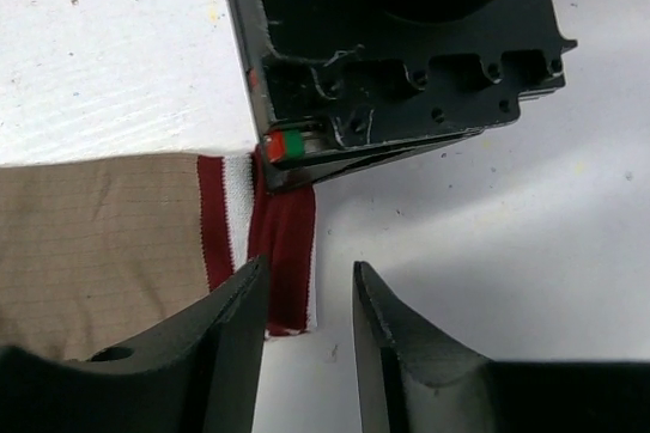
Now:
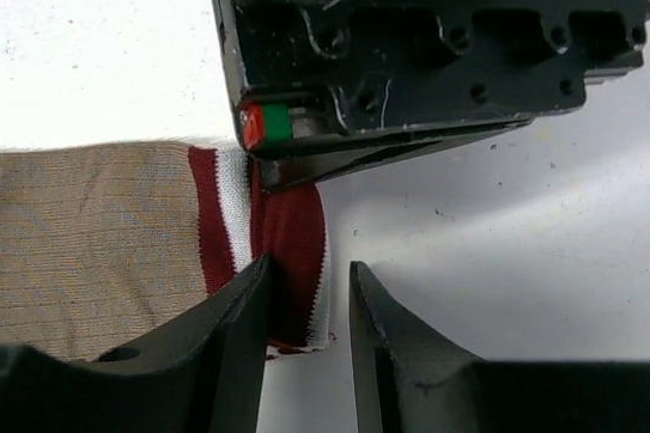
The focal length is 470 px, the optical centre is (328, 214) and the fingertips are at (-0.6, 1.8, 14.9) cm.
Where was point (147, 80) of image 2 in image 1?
[145, 103]
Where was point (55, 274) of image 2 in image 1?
[73, 272]
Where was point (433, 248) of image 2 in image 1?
[396, 242]
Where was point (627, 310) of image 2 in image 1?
[560, 288]
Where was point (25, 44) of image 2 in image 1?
[30, 75]
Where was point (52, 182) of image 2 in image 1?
[67, 191]
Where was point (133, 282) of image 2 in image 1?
[143, 277]
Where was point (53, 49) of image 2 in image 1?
[55, 79]
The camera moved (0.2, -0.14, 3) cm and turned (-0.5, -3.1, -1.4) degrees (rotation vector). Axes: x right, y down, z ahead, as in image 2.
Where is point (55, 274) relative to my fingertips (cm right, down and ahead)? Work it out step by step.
Same point in image 1: (73, 272)
Lens distortion: small
With the camera's turn undone = (73, 272) rotated by (0.5, 3.1, 1.4) degrees = (104, 261)
Parallax in x = 104 - 55 = 49 px
Pixels from centre = 104 - 328 = -224 px
Depth = (focal length * move right - pixels from centre * move ahead) / parallax = (470 * 0.2 - (-224) * 3) / 49 = (94 - (-672)) / 49 = 766 / 49 = 15.6 cm
Right of the camera = (x - centre x) * depth / focal length = (55 - 328) * 15.6 / 470 = -9.1 cm
Down from the camera = (y - centre y) * depth / focal length = (274 - 214) * 15.6 / 470 = 2.0 cm
From the fingertips = (right, down, depth) - fingertips = (-9.1, 2.0, 15.6) - (-0.6, 1.8, 14.9) = (-8.5, 0.2, 0.7) cm
Is that point where the fingertips would close? no
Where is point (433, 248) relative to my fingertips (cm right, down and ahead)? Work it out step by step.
Same point in image 1: (396, 242)
Lens distortion: small, but the point shifts too little to triangulate reliably
Estimated depth: about 16.3 cm
Right of the camera = (x - centre x) * depth / focal length = (433 - 328) * 16.3 / 470 = 3.6 cm
Down from the camera = (y - centre y) * depth / focal length = (248 - 214) * 16.3 / 470 = 1.2 cm
From the fingertips = (right, down, depth) - fingertips = (3.6, 1.2, 16.3) - (-0.6, 1.8, 14.9) = (4.2, -0.6, 1.4) cm
Is that point where the fingertips would close? maybe
